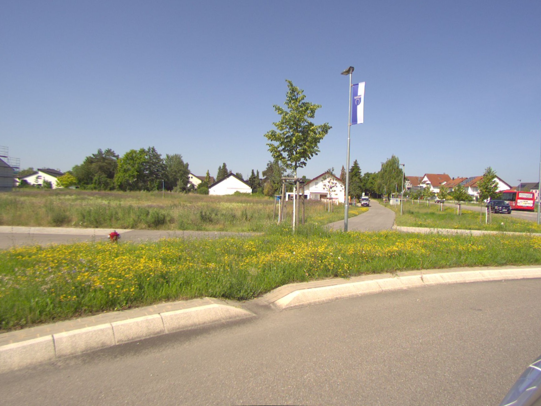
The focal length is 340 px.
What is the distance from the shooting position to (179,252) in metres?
6.42

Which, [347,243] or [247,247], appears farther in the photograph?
[347,243]

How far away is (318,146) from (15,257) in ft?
24.4

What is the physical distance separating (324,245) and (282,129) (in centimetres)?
370

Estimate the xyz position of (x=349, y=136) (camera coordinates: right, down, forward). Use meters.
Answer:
(3.05, -2.46, 12.86)

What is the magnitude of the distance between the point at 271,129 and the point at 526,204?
188 ft

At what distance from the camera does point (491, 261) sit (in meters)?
7.16

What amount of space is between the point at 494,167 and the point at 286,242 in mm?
25304

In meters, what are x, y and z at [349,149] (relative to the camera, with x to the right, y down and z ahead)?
(3.05, -2.01, 12.89)

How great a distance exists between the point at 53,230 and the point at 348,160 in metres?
14.2

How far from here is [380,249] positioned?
692 centimetres

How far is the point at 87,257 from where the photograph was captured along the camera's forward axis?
204 inches

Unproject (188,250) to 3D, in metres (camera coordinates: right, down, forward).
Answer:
(-1.61, 0.89, 6.63)

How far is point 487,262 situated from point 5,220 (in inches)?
865

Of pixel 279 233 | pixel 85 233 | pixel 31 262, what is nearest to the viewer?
pixel 31 262

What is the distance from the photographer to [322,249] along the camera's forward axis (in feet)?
21.8

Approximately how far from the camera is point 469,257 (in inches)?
281

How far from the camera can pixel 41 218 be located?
60.1ft

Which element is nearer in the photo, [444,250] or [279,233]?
[444,250]

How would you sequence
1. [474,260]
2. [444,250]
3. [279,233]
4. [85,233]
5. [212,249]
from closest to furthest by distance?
1. [212,249]
2. [474,260]
3. [444,250]
4. [279,233]
5. [85,233]

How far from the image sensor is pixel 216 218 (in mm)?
20439

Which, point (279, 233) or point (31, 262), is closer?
point (31, 262)

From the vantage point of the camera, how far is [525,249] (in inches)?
305
